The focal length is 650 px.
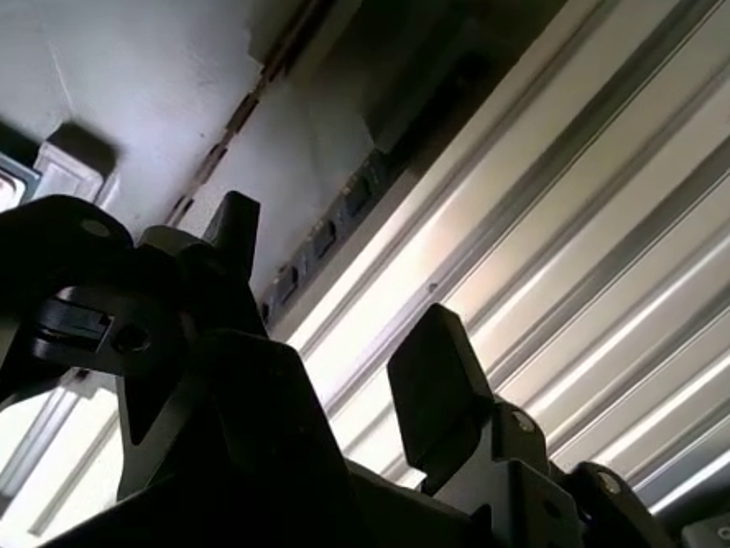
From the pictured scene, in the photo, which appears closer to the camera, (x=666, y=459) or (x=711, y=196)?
(x=711, y=196)

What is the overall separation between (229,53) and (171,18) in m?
0.016

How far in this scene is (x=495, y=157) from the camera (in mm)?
189

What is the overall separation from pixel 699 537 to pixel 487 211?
6.01 inches

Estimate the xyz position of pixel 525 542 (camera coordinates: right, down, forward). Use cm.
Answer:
(1.9, 3.3, 8.0)

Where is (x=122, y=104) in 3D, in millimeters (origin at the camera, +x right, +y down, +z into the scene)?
(-64, -44, 167)

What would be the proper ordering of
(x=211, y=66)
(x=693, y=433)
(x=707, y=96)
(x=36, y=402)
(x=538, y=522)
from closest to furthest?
(x=538, y=522), (x=211, y=66), (x=707, y=96), (x=36, y=402), (x=693, y=433)

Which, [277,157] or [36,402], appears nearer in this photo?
[277,157]

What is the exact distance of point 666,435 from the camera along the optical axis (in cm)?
24.6

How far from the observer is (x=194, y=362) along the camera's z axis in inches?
3.78

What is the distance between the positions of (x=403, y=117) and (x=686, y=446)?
0.580 ft

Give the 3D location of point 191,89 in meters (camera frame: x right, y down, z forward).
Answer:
(-0.045, -0.048, 0.167)

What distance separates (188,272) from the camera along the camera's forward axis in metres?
0.110

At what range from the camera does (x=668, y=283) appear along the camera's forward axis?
0.704 ft

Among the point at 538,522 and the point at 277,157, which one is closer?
the point at 538,522

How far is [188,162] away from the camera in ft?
0.576

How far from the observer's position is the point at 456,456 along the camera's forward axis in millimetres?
122

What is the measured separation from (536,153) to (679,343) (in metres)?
0.088

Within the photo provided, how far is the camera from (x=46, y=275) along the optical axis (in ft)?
0.286

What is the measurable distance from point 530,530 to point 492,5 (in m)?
0.130

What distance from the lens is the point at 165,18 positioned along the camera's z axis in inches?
6.23

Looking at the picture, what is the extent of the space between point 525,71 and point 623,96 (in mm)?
29

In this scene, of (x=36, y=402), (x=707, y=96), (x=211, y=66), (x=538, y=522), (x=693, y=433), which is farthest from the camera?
(x=693, y=433)
